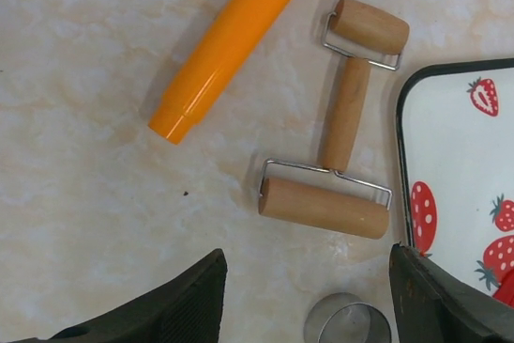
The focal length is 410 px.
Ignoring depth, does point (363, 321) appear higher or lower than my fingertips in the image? Lower.
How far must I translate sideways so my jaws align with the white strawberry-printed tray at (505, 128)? Right by 18.8 cm.
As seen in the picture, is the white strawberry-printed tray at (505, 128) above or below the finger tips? Above.
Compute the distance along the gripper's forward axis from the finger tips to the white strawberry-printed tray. 23.4 cm.
